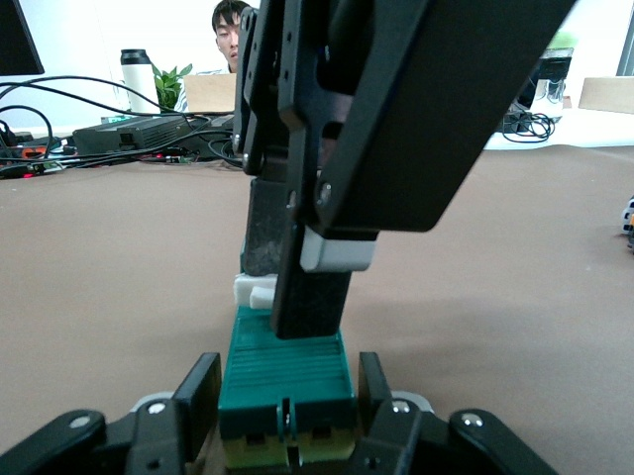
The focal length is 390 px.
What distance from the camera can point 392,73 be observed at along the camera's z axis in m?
0.080

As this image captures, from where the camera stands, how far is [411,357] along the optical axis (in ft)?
0.581

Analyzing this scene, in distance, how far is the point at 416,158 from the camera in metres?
0.094

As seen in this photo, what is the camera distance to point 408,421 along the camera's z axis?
107 mm

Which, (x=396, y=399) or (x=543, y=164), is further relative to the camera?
(x=543, y=164)

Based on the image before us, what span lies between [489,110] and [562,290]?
179mm

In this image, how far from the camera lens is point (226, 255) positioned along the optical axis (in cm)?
29.0

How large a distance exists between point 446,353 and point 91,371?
0.542 ft

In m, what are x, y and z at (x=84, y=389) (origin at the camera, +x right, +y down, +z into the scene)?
(-0.103, 0.065, 0.167)

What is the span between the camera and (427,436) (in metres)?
0.107

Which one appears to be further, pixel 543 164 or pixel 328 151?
pixel 543 164

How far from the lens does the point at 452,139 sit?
0.092 meters

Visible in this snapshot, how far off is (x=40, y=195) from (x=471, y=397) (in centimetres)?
53.3

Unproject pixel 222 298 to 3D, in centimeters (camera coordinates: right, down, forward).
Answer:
(-5.9, 3.4, 23.3)

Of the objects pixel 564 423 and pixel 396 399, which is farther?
pixel 564 423

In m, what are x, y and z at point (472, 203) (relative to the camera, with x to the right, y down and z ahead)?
(0.149, -0.038, 0.376)

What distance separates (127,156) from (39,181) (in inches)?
5.03

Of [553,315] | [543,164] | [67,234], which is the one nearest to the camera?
[553,315]

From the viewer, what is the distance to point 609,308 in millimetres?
205

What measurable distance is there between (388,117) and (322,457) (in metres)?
0.109

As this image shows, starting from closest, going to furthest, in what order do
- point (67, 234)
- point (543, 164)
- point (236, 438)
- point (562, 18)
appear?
point (562, 18)
point (236, 438)
point (67, 234)
point (543, 164)

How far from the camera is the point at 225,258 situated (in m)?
0.284

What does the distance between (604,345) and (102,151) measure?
2.421ft
